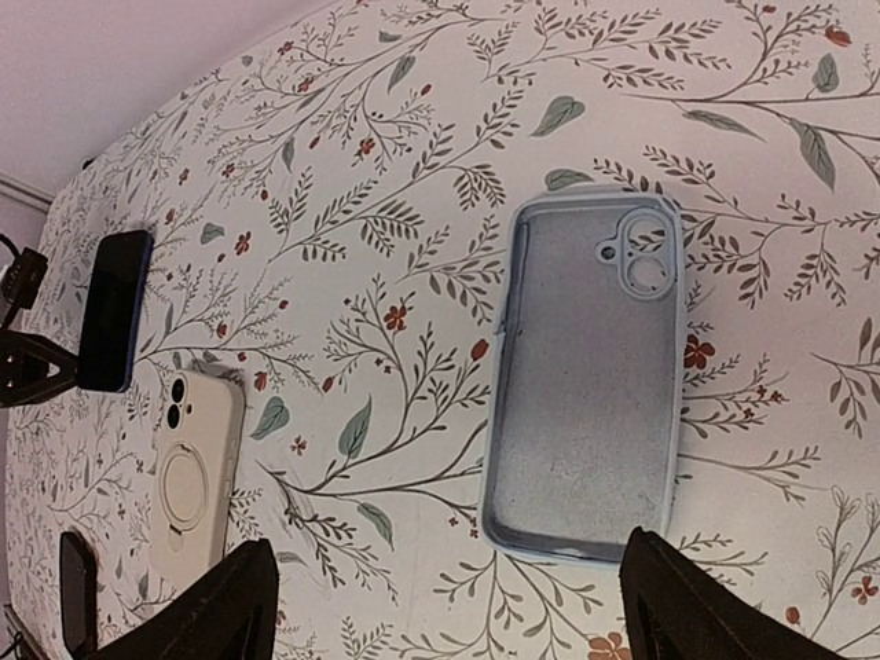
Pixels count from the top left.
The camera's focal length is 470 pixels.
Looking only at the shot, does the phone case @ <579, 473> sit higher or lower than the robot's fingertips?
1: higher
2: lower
1: higher
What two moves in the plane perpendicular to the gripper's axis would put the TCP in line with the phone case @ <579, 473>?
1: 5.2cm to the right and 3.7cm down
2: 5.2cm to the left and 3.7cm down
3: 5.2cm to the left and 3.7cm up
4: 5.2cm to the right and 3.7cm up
1: 5.2cm to the right and 3.7cm down
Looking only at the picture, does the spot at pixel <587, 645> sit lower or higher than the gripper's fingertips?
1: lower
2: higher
1: lower
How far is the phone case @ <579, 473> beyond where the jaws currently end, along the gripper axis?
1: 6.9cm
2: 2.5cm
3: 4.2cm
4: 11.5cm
1: 6.9cm
